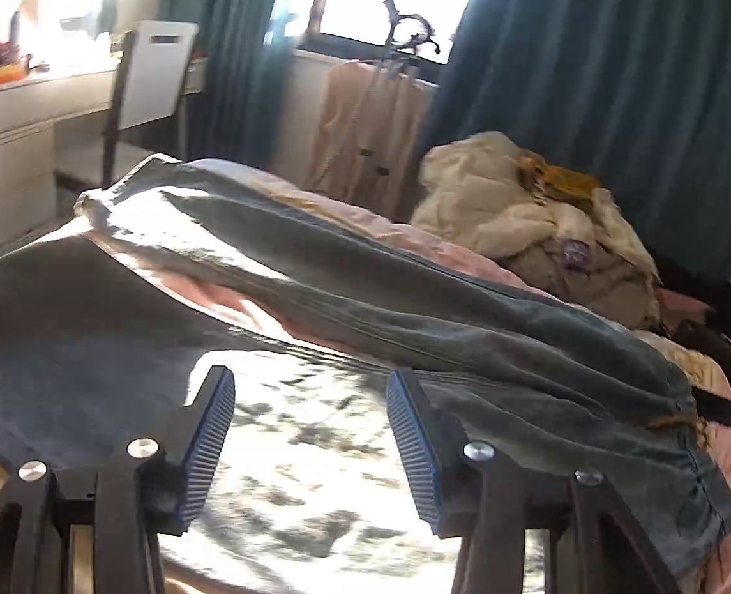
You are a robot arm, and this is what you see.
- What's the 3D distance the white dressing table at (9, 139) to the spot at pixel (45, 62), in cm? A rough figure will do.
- About 35 cm.
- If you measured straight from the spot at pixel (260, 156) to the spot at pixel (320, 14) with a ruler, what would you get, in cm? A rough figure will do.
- Roughly 75 cm in a straight line.
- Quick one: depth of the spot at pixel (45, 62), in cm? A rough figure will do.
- Maybe 75 cm.
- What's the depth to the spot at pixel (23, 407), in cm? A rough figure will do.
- The spot at pixel (23, 407) sits about 22 cm away.
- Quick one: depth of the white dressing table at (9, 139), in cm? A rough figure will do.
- That's 65 cm.
